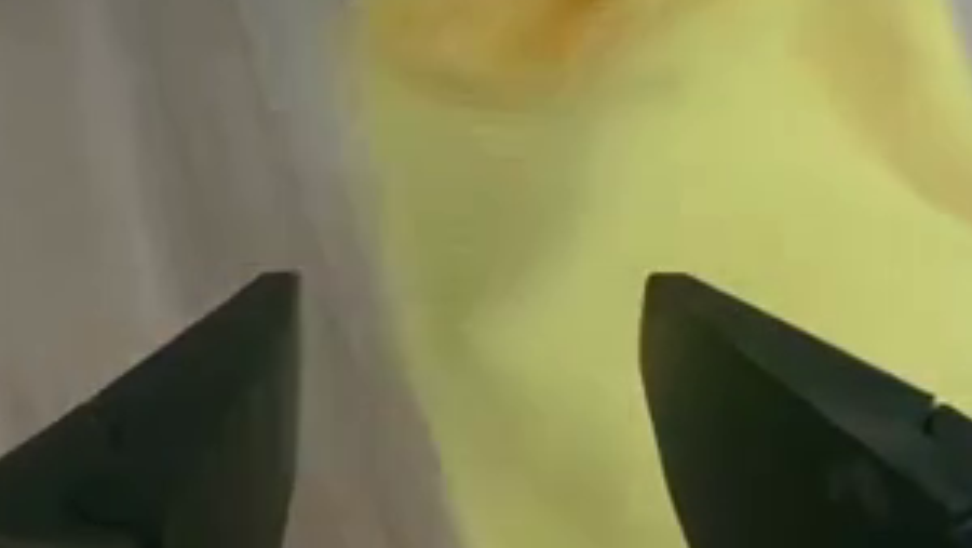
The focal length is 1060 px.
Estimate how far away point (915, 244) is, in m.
0.179
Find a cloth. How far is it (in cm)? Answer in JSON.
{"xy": [669, 92], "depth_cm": 19.4}
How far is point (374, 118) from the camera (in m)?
0.225
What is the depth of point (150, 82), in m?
0.240
